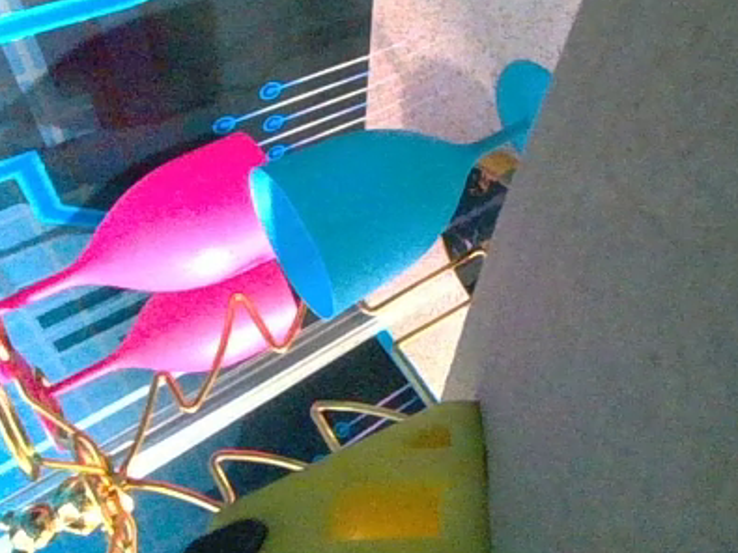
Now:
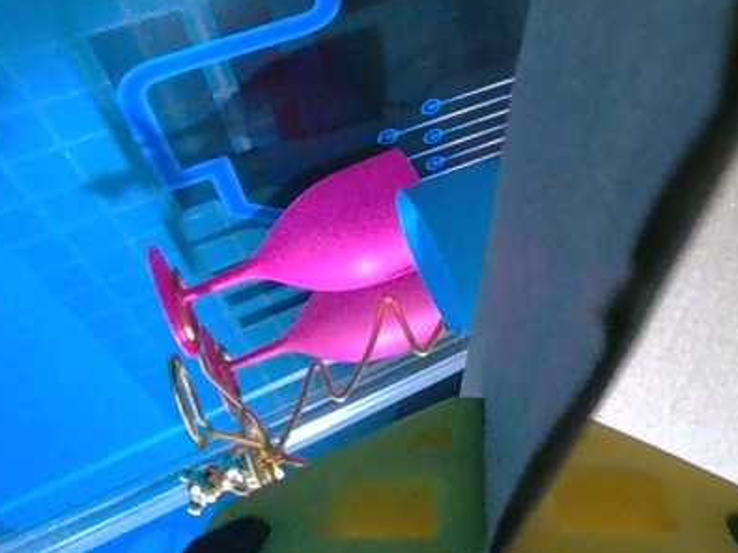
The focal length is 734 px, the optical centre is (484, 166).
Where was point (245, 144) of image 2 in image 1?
[57, 136]
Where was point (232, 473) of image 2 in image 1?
[66, 509]
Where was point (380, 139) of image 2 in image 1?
[215, 128]
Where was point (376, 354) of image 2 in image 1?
[228, 359]
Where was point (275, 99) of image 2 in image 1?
[92, 83]
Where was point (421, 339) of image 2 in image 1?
[279, 338]
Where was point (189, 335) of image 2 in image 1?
[2, 355]
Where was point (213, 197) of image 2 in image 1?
[19, 200]
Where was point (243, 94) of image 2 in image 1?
[54, 77]
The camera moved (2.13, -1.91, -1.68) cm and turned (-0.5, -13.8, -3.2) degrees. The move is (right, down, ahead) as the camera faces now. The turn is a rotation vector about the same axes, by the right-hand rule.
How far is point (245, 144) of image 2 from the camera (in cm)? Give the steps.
Match in image 1: (57, 136)
Lens distortion: small
Without the rotation = (57, 136) rotated by (0.5, 13.8, 3.2) degrees = (270, 116)
Parallax in y = 116 - 144 = -28 px
Pixels from centre = 116 - 166 = -50 px
Depth = (focal length · move down - pixels from centre · move ahead) / parallax = (734 · (-1.91) - (-50) · (-1.68)) / (-28) = (-1401.94 - 84) / (-28) = -1485.94 / (-28) = 53.1 cm
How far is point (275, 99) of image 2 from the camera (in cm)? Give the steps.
Match in image 1: (92, 83)
Lens distortion: small
Without the rotation = (92, 83) rotated by (0.5, 13.8, 3.2) degrees = (301, 69)
Parallax in y = 69 - 99 = -30 px
Pixels from centre = 69 - 166 = -97 px
Depth = (focal length · move down - pixels from centre · move ahead) / parallax = (734 · (-1.91) - (-97) · (-1.68)) / (-30) = (-1401.94 - 162.96) / (-30) = -1564.9 / (-30) = 52.2 cm
